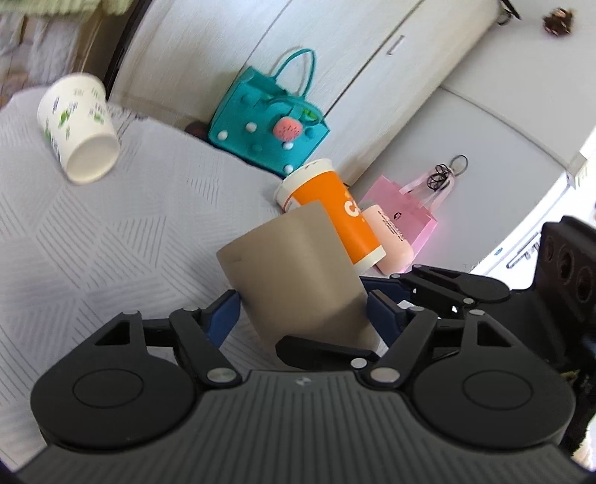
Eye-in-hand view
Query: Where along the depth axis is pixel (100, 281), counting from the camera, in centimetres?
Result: 14.3 cm or so.
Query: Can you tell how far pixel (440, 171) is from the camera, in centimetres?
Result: 88.2 cm or so.
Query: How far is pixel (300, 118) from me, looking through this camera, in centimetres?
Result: 71.4 cm.
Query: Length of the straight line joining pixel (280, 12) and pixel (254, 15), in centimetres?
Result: Around 7.8 cm.
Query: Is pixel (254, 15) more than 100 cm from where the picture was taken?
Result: No
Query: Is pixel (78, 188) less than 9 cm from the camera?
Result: No
